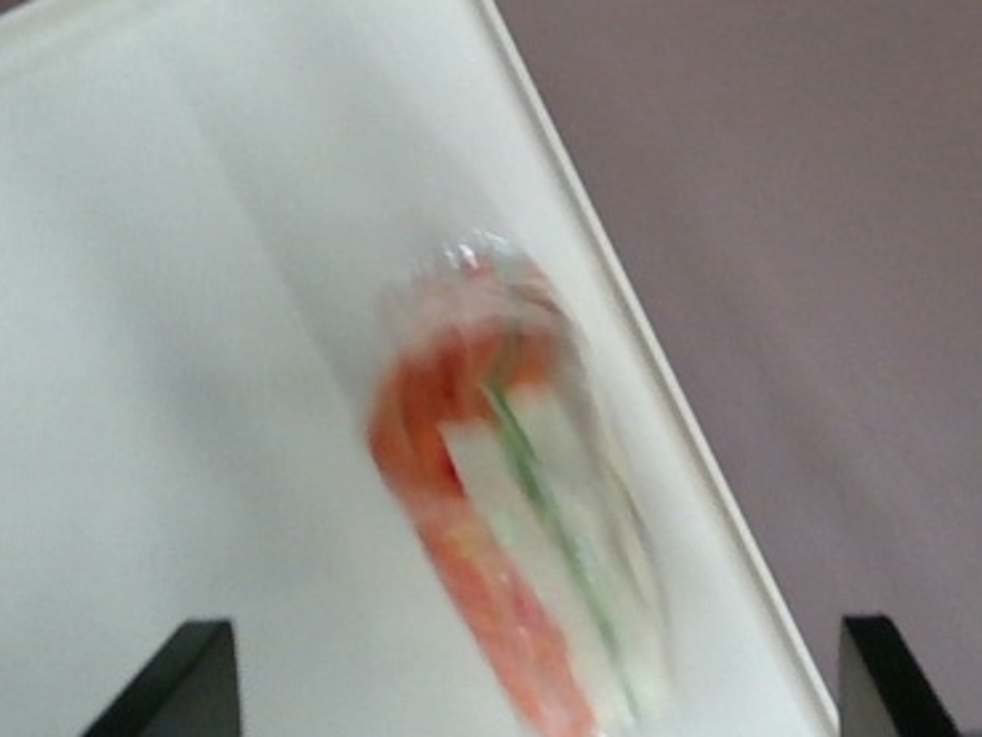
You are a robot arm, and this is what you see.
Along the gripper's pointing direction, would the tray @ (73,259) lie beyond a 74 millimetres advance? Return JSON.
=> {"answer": true}
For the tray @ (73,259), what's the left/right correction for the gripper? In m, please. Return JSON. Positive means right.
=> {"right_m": -0.166}
